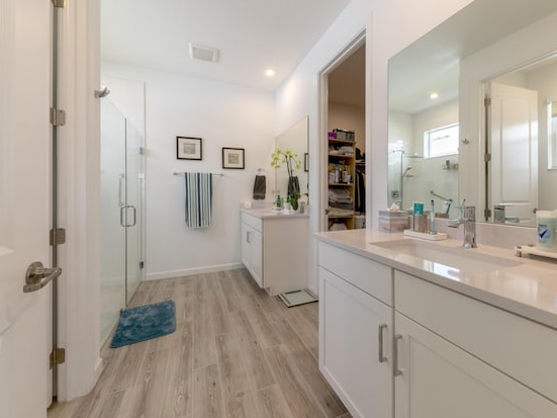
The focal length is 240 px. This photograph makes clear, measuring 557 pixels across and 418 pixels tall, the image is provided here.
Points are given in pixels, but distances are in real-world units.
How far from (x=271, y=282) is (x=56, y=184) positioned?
6.13ft

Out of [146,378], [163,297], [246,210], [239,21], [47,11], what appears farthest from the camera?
[246,210]

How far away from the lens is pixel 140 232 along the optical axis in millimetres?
2957

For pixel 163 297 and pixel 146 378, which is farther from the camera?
pixel 163 297

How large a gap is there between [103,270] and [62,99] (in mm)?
1085

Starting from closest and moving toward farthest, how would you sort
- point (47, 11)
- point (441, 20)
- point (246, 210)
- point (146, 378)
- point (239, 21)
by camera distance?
1. point (47, 11)
2. point (441, 20)
3. point (146, 378)
4. point (239, 21)
5. point (246, 210)

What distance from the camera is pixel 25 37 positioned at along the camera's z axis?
2.09ft

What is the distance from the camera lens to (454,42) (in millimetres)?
1167

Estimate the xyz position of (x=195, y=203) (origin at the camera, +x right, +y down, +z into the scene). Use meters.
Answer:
(-1.07, -0.06, 3.22)

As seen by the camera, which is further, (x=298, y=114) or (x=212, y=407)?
(x=298, y=114)

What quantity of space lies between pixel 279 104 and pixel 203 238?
2.14 meters

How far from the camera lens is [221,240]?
343cm

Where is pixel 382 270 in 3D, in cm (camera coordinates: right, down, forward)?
(39, 23, 90)

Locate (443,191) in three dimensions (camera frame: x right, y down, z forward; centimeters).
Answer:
(89, -9, 128)

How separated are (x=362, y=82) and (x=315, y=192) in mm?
1603

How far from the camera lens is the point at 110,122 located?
1.90 m

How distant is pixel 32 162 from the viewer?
67cm

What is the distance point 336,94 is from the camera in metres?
3.25

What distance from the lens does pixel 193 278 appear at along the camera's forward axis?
3156 millimetres

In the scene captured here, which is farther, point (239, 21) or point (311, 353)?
point (239, 21)

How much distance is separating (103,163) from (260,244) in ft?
4.87

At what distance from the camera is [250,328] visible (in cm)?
199

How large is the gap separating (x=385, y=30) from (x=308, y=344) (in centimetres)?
218
